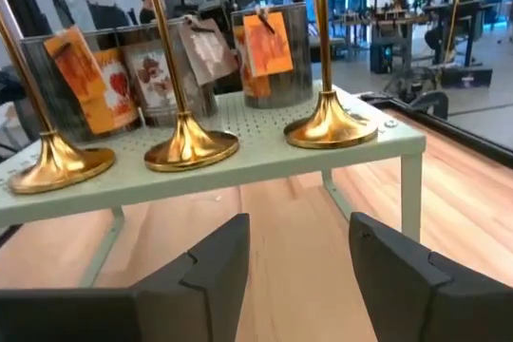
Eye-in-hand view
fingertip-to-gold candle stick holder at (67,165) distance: 17.7 centimeters
